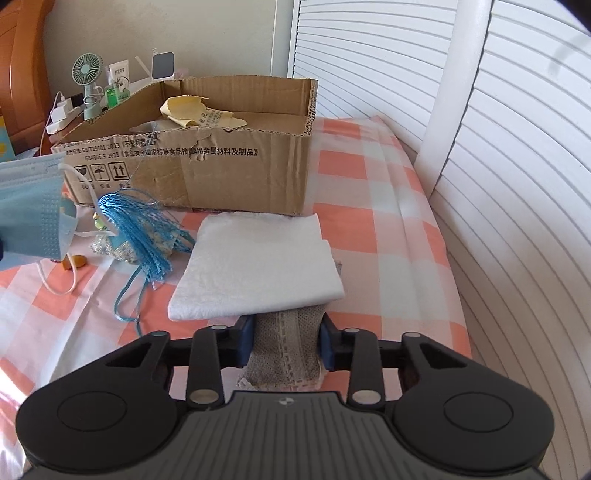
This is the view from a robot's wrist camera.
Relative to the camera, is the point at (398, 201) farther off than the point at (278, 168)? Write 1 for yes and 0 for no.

1

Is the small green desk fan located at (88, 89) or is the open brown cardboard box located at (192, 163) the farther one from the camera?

Of the small green desk fan located at (88, 89) and the open brown cardboard box located at (192, 163), the one with the larger depth is the small green desk fan.

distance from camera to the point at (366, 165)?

From the viewpoint of this photo, the point at (366, 165) is 31.0 cm away.

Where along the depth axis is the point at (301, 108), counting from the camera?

The point at (301, 108) sits 38.0 cm from the camera.

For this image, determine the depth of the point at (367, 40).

By my estimate, the point at (367, 40) is 40.8 cm from the camera.

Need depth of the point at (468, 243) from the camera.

The depth of the point at (468, 243) is 28.0 cm.

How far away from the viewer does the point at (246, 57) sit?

The depth of the point at (246, 57) is 79.8 cm.

